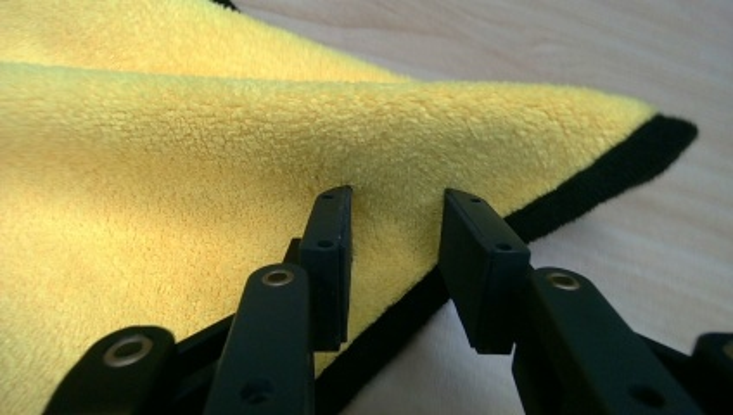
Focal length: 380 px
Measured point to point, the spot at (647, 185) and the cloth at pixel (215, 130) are 5.8 inches apart.
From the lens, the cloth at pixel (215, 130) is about 3.7 inches away.
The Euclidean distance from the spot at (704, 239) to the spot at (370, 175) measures 4.7 inches.
